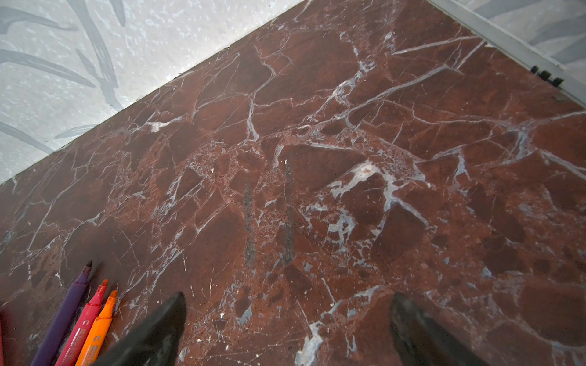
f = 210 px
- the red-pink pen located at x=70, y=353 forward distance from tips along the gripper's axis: 2.5 inches.
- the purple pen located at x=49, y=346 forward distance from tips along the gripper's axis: 2.9 inches.
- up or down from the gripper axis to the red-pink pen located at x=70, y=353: Down.
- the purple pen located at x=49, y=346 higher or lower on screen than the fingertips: Lower.
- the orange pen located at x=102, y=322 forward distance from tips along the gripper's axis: 3.1 inches.
